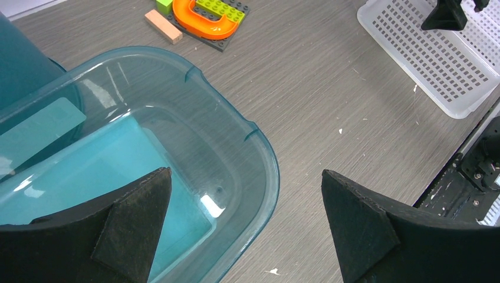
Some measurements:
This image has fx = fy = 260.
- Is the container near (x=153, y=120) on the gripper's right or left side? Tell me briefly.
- Relative to the end effector, the container near (x=153, y=120) falls on the left.
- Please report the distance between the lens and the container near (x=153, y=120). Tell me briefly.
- The container near (x=153, y=120) lies at roughly 372 millimetres from the camera.
